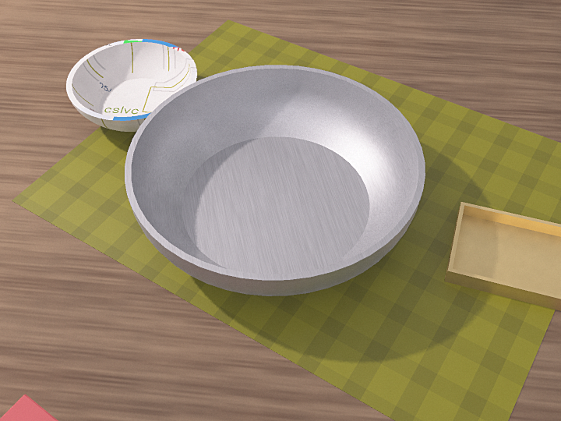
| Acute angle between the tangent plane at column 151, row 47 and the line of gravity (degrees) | 13° |
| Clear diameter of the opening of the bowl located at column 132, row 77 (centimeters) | 9 cm |
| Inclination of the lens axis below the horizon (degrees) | 50° |
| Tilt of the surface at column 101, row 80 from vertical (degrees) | 42° |
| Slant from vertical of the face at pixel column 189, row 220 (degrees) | 90° |
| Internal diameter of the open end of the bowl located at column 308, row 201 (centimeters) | 19 cm |
